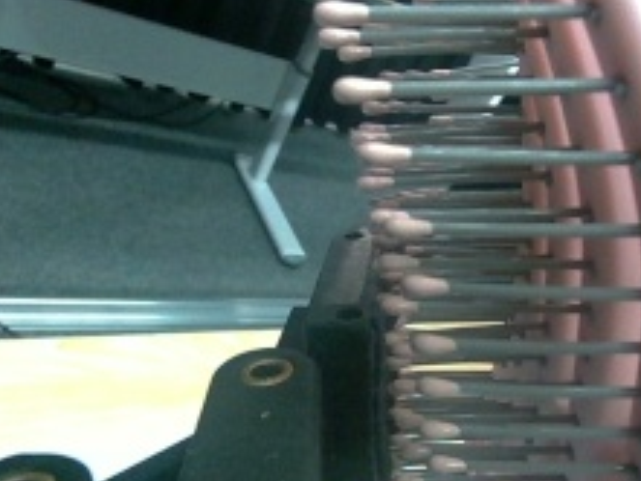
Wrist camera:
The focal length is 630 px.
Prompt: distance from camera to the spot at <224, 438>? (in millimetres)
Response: 65 mm

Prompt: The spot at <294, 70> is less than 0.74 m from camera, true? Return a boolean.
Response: false

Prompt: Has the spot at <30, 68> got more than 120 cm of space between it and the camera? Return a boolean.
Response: true

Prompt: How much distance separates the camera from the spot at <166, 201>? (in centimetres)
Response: 170.4 cm

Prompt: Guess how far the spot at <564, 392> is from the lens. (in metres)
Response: 0.065 m

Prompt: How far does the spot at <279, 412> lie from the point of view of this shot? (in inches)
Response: 2.7 in

